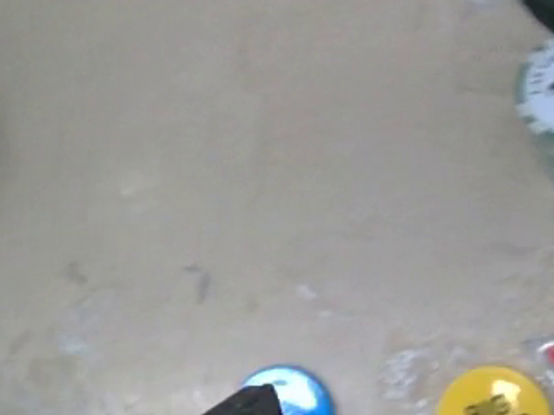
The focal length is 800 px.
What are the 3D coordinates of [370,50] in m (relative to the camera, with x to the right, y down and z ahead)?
(0.045, -0.073, 0.382)

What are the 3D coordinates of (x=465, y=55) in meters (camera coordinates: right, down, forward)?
(0.086, -0.069, 0.361)

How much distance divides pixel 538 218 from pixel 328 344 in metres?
0.110

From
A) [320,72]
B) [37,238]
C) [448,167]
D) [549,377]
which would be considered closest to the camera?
[549,377]

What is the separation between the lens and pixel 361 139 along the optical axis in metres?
0.375

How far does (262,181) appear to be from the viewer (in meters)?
0.392

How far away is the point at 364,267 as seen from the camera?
0.361 meters

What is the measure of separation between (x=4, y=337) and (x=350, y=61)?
0.226 metres

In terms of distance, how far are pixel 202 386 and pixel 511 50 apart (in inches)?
8.32

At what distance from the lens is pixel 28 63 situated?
0.464m

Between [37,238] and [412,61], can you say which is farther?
[37,238]

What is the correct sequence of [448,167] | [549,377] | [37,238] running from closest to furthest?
1. [549,377]
2. [448,167]
3. [37,238]

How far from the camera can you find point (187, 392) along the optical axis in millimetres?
387

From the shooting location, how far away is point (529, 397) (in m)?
0.313

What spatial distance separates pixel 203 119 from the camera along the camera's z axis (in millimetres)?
412

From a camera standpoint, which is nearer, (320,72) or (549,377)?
(549,377)

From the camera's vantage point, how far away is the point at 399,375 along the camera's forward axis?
0.344m

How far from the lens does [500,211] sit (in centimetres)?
34.0

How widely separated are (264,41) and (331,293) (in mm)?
129

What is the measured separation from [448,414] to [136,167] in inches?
7.90

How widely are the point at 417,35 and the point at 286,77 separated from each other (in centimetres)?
6.7

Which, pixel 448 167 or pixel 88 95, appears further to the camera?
pixel 88 95

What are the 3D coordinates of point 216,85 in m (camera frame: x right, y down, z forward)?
(-0.027, -0.059, 0.413)
